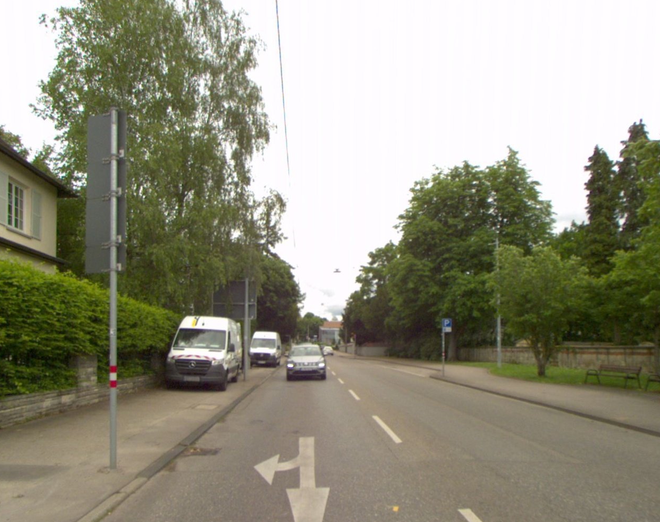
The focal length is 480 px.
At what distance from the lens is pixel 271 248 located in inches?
2863

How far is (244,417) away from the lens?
36.3 feet

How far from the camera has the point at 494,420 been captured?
11.6 metres

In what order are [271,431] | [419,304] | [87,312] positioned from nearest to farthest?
[271,431], [87,312], [419,304]

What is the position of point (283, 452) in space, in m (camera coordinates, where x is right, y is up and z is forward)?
(-0.75, -3.00, 7.14)

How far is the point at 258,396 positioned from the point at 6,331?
29.2 ft

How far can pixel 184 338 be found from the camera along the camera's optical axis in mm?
17215

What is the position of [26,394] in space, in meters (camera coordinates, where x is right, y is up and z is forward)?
(-5.75, -2.48, 8.51)

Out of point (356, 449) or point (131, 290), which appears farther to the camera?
point (131, 290)

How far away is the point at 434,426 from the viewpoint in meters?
10.1

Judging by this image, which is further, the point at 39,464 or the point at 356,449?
the point at 356,449

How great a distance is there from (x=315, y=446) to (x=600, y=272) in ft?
130

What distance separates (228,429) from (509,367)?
3054 cm

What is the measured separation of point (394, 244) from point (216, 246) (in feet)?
167

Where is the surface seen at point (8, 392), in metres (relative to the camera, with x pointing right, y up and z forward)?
(-5.82, -2.36, 8.14)

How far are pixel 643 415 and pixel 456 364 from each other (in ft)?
99.7

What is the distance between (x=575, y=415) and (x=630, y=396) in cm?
597

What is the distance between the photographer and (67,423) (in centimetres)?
912

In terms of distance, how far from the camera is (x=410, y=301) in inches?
1636

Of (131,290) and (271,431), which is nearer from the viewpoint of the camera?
(271,431)

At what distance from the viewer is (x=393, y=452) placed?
7523mm

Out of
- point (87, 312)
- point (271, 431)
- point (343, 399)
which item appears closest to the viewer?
point (271, 431)

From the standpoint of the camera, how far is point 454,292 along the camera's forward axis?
40.1 meters
